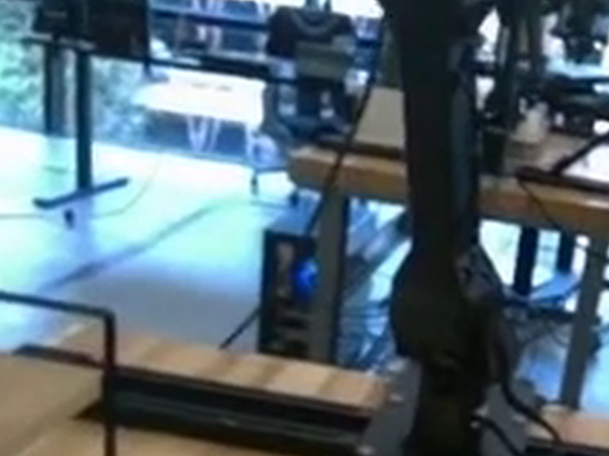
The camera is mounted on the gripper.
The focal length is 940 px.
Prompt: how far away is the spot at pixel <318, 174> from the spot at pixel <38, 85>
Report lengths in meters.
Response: 2.928 meters

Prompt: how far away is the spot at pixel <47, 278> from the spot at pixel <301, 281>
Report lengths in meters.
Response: 1.159 meters

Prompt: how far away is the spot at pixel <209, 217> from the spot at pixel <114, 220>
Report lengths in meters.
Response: 0.446 meters

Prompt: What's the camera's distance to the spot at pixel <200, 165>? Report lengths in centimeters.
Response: 479.1 centimeters

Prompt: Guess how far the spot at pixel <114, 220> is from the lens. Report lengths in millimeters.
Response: 4416 millimeters

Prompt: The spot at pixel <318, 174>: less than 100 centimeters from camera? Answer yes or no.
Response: No

